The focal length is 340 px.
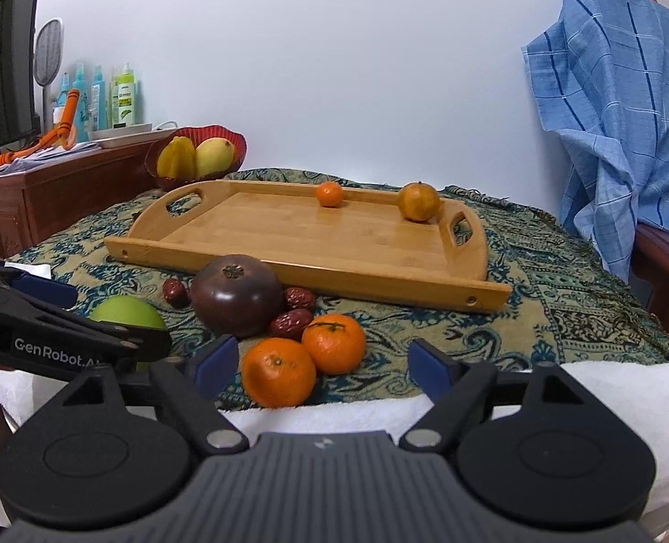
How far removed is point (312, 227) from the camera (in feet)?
1.245

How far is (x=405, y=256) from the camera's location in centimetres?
32.2

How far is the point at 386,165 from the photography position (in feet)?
2.540

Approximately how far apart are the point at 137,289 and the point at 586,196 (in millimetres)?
863

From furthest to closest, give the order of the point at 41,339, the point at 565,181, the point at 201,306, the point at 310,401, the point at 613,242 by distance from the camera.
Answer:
the point at 565,181 → the point at 613,242 → the point at 201,306 → the point at 310,401 → the point at 41,339

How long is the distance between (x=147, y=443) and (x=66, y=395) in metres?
0.033

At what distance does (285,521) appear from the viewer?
39 mm

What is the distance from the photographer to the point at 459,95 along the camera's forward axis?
0.669 meters

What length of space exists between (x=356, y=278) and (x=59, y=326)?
201 millimetres

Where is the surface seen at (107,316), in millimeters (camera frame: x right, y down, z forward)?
(-136, 29, 171)

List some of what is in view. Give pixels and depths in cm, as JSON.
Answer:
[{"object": "yellow-brown citrus", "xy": [419, 201], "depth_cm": 39.1}]

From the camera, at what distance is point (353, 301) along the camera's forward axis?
26.8 cm

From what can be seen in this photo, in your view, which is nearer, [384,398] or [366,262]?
[384,398]

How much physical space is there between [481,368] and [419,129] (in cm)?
74.5

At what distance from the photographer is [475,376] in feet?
0.273

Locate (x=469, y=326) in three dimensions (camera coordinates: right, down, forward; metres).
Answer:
(0.103, 0.042, 0.244)

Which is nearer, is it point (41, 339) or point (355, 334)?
point (41, 339)

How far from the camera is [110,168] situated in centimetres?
56.2
